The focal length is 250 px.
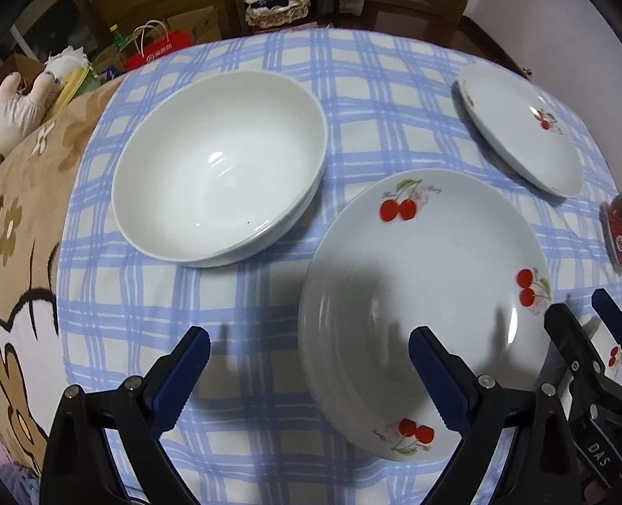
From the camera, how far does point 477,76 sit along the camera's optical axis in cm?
18.7

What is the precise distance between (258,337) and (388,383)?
0.259 feet

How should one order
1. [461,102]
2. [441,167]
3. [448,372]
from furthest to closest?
[461,102] > [441,167] > [448,372]

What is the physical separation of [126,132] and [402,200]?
9.56 inches

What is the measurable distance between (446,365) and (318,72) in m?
0.218

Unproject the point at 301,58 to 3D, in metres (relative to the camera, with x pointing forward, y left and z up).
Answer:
(0.176, 0.008, 0.173)

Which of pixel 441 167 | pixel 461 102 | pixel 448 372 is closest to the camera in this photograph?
pixel 448 372

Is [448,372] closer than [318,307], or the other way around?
[448,372]

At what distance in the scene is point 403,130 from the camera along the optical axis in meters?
0.157

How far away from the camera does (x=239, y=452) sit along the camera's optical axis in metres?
0.112

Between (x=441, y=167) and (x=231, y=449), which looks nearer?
(x=231, y=449)

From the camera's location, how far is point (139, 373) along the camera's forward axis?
0.121 meters

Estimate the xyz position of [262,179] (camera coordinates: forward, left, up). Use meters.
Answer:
(0.160, 0.032, 0.048)

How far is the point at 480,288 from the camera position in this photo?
136 millimetres

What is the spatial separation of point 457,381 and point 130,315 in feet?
0.579

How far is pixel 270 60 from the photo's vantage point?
18.1cm

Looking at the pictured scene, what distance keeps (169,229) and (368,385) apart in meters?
0.155

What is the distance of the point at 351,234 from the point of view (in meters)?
0.144

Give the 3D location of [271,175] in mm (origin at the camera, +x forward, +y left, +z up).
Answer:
(160, 26, 51)

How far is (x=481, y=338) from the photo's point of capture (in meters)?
0.132

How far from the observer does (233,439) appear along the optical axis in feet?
0.375

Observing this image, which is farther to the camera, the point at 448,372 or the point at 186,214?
the point at 186,214

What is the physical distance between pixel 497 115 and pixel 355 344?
0.260m
